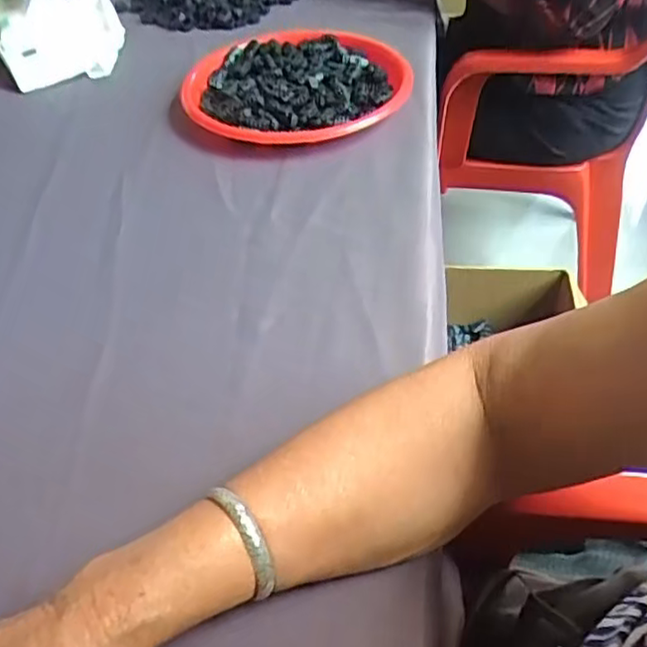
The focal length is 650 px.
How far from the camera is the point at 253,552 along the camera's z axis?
11.17 inches

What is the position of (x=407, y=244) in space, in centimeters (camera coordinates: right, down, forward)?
(6.6, -6.2, 51.2)

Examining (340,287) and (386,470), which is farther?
(340,287)

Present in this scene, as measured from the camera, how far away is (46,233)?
0.548 m

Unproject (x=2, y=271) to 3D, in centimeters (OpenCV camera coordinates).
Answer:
(-25.1, -4.1, 51.0)

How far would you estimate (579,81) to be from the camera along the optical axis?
2.640 feet

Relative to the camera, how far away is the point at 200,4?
82.9cm

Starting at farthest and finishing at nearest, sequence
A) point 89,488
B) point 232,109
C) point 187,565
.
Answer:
point 232,109, point 89,488, point 187,565

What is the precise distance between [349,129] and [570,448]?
382 mm

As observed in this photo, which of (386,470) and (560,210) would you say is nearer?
(386,470)

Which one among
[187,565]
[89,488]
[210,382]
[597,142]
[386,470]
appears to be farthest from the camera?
[597,142]

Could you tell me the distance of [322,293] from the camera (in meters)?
0.475

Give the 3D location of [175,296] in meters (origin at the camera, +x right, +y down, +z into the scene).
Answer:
(-0.109, -0.020, 0.481)

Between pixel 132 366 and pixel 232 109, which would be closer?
pixel 132 366

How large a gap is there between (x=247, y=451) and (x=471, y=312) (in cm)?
73.5

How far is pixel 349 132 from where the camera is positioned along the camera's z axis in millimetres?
598

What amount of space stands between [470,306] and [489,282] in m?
0.064

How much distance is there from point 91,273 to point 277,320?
0.511ft

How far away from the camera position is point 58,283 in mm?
496

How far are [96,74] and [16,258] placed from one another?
12.51 inches

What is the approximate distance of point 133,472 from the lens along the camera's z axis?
0.390 meters

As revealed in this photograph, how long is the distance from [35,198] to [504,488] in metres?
0.475

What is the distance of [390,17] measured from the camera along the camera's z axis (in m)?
0.828
